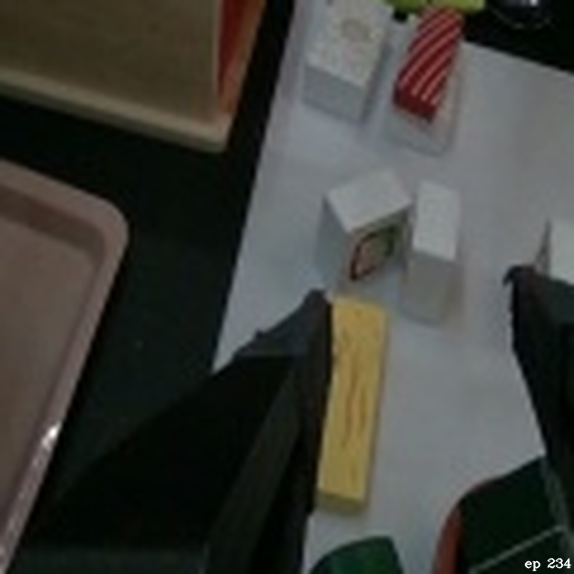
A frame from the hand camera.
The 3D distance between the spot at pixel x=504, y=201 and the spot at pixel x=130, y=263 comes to 21 centimetres.
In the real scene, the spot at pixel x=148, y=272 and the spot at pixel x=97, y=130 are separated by 8 centimetres, point to point.
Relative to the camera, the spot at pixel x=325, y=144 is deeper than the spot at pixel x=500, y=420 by 8 centimetres.
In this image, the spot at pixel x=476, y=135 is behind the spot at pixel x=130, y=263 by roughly 7 centimetres.
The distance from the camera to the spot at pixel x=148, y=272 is 37 centimetres.
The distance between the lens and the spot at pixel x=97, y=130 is 41 centimetres.
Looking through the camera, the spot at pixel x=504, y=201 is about 42 centimetres away.
